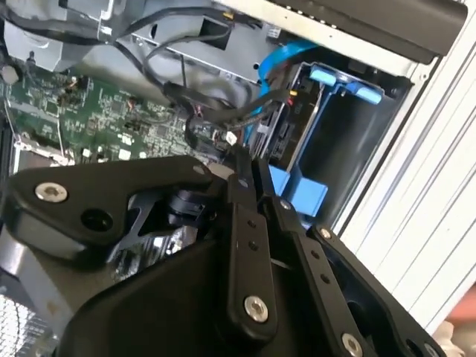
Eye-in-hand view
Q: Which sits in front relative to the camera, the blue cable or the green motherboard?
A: the blue cable
